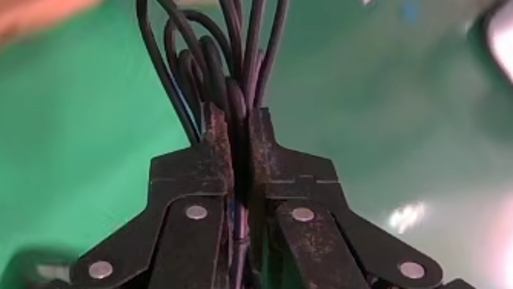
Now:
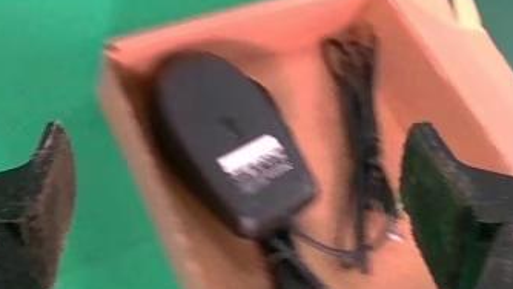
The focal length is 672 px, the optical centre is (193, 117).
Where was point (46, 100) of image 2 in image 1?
out of view
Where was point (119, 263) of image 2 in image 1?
out of view
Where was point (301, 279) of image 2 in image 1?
out of view
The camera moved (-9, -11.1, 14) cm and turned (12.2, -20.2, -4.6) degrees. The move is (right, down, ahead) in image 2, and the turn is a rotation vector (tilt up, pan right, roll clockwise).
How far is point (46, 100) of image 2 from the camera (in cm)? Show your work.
Match in image 1: out of view, so can't triangulate
Depth by eye ~ 37.7 cm
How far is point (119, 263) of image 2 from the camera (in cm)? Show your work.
Match in image 1: out of view, so can't triangulate
Depth by eye ~ 34.2 cm
